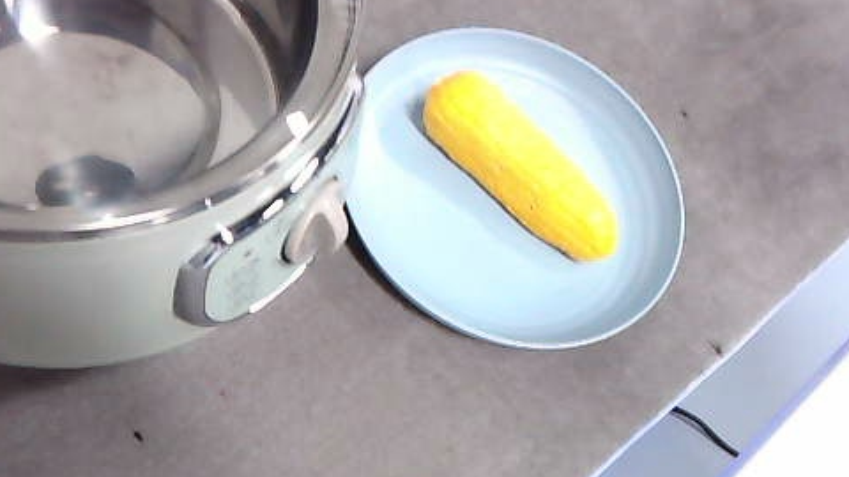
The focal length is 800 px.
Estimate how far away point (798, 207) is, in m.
0.51
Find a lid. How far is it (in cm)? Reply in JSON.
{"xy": [114, 80], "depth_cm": 40.5}
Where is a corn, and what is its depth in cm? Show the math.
Pixel: (483, 131)
Endpoints: (434, 85), (613, 251)
Span in pixels = √((613 - 434)² + (251 - 85)²) = 244 px
Actual span ≈ 13.5 cm
Depth = focal length × actual span / span in pixels = 800 × 13.5 / 244 = 44.3 cm
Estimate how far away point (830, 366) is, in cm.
48.3
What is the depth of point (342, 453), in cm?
39.1
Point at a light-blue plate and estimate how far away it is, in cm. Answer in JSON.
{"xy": [439, 237], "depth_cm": 43.9}
